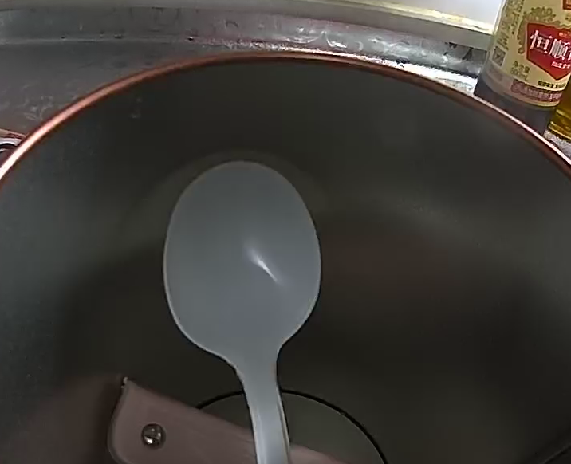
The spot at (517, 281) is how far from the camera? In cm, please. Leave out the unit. 10.1
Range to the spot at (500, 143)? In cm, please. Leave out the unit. 9.9
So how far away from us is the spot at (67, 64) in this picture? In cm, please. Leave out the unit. 35.8
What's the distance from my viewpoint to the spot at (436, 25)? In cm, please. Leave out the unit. 36.7
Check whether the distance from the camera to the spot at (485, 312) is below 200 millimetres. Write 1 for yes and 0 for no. 1
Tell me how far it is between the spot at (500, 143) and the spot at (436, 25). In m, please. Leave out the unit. 0.318
